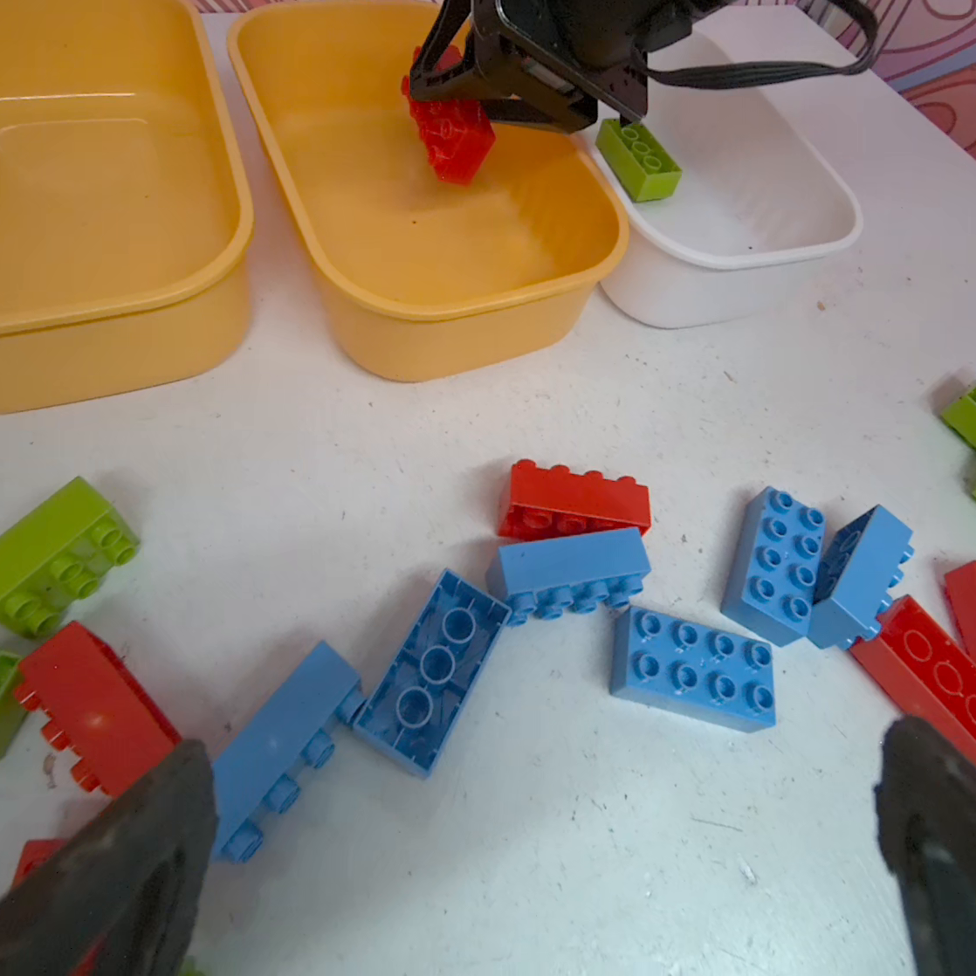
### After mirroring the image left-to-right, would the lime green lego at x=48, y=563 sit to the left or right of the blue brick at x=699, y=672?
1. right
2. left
1

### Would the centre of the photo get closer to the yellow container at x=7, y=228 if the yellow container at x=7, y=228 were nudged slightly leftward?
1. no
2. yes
1

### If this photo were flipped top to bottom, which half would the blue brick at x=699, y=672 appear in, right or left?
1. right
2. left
1

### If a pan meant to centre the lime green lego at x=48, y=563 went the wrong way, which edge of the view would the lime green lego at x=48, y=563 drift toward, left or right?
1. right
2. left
2

